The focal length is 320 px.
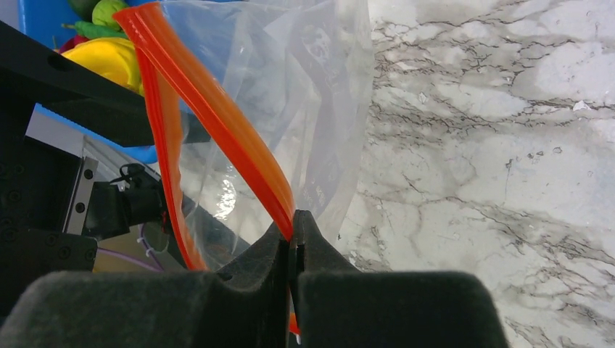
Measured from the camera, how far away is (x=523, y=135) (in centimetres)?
27.0

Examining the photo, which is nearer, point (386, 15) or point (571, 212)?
point (571, 212)

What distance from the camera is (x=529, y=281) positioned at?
28.2cm

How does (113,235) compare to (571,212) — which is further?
(113,235)

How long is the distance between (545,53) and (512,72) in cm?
2.5

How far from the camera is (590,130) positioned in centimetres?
24.6

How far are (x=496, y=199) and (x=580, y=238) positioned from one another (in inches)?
2.69

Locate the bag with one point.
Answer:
(304, 80)

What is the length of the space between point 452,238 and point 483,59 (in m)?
0.17

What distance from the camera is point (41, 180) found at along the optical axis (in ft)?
0.54

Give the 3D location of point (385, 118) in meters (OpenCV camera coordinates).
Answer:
(0.080, -0.061, 0.333)

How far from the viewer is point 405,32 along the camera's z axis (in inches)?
12.22

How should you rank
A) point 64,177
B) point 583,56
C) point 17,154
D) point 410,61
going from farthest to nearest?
point 410,61 → point 583,56 → point 64,177 → point 17,154

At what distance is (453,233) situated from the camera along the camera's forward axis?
0.31 m

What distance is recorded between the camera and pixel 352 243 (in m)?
0.37

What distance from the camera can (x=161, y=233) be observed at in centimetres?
58.6

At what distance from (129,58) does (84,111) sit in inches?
11.01

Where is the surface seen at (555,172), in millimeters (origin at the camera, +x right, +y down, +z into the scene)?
(207, -3, 262)
